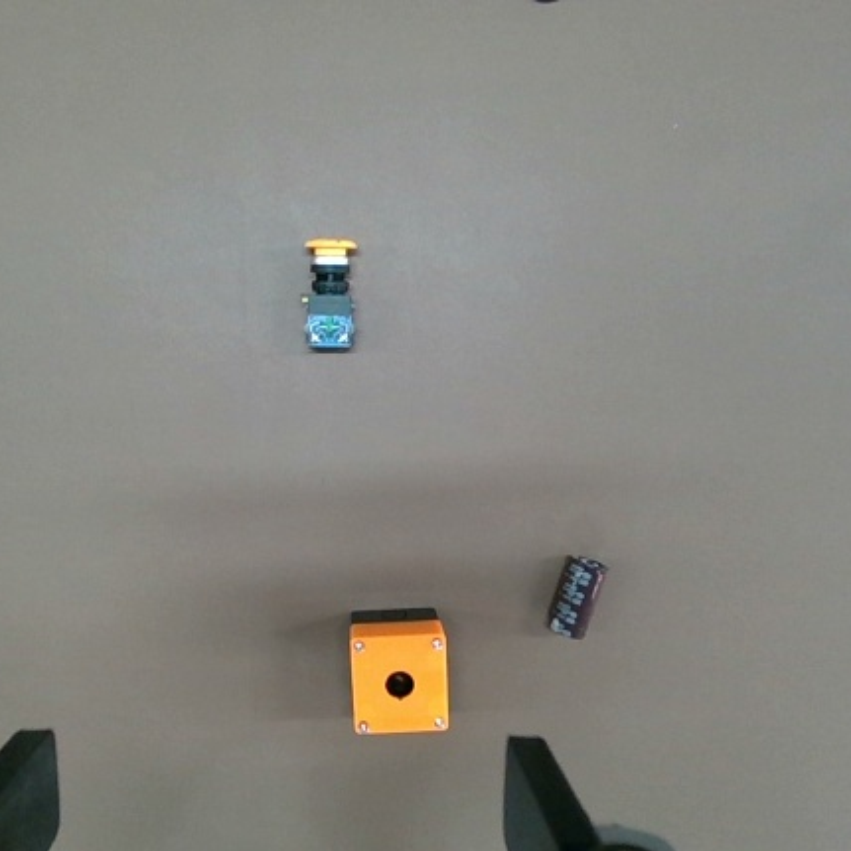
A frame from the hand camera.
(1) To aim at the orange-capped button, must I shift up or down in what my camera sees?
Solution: That's a move up.
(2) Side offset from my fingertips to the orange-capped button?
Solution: 10 mm right or so.
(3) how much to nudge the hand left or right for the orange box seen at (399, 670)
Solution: 61 mm right or so.
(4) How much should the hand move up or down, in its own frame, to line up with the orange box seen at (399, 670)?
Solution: Move 135 mm down.
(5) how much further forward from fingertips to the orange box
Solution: Roughly 404 mm.
